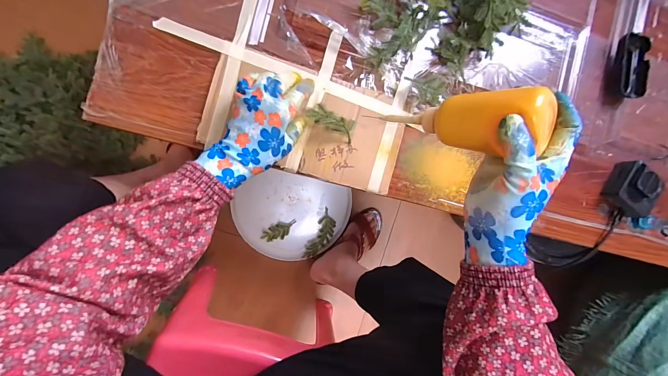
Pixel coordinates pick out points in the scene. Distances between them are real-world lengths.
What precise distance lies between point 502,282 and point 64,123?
2.851 feet

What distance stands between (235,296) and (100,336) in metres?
0.537

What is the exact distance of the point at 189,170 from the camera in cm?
32.9

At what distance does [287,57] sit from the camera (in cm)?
44.5

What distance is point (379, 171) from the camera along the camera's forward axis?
464 millimetres

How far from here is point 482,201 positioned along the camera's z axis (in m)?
0.290

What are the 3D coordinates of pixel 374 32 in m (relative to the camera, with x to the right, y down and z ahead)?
(0.063, -0.241, 0.463)

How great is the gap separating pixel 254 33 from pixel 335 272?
1.625ft

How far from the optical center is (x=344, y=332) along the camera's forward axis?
0.763 meters

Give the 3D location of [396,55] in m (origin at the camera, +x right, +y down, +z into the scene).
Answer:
(0.098, -0.206, 0.466)

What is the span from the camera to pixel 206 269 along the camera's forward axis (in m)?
0.727

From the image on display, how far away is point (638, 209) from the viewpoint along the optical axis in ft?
1.668

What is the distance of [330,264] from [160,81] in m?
0.485

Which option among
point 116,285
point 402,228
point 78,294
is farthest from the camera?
point 402,228

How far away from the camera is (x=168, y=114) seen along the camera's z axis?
41.8 centimetres

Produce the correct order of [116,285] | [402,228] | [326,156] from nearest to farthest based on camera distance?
[116,285] < [326,156] < [402,228]

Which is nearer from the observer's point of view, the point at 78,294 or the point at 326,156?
the point at 78,294

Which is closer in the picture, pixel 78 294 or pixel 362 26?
pixel 78 294

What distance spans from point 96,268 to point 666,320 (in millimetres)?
890

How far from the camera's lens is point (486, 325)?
0.271 m

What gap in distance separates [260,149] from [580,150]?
549 mm

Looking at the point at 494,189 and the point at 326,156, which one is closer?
the point at 494,189

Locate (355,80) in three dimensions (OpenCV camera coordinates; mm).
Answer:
(33, -166, 462)
